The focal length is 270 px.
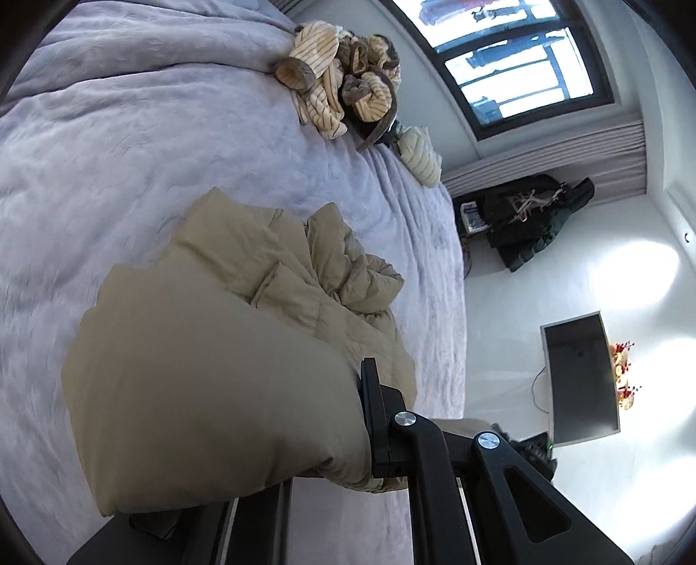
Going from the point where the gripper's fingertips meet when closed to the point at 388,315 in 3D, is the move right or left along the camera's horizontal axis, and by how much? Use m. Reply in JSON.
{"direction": "right", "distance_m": 0.079}

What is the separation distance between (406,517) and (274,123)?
939 millimetres

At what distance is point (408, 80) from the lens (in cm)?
123.0

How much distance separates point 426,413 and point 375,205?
57.3 centimetres

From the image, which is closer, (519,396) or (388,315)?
(388,315)

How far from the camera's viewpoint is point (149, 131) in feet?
0.84

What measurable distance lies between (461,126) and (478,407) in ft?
5.95

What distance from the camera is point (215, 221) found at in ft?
0.95

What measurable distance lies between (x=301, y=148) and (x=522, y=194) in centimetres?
173.6

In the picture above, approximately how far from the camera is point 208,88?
1.114 feet

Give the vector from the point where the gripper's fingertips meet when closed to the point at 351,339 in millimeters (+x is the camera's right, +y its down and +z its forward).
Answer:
(3, 32, 291)

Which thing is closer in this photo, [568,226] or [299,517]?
[299,517]

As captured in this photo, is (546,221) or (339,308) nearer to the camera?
(339,308)

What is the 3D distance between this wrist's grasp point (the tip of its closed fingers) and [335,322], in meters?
0.27

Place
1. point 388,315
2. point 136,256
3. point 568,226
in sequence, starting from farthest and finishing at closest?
point 568,226 > point 388,315 > point 136,256

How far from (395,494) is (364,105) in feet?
3.17

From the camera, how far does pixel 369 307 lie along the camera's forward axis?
0.49 m

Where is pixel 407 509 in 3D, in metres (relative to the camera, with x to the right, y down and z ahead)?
(0.139, 0.507, 0.484)

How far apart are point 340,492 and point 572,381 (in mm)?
1398

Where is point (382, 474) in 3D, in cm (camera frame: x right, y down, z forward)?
(1.0, 5.2, 6.6)

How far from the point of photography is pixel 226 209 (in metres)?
0.30

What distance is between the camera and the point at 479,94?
51.23 inches

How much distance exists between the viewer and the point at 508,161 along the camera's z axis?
4.540ft

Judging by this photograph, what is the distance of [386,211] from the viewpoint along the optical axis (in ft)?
2.44

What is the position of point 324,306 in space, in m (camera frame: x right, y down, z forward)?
(-0.037, 0.014, 0.392)

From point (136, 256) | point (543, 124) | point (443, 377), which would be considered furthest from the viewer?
point (543, 124)

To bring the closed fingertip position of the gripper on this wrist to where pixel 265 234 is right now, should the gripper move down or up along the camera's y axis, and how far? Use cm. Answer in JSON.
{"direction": "up", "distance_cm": 11.8}
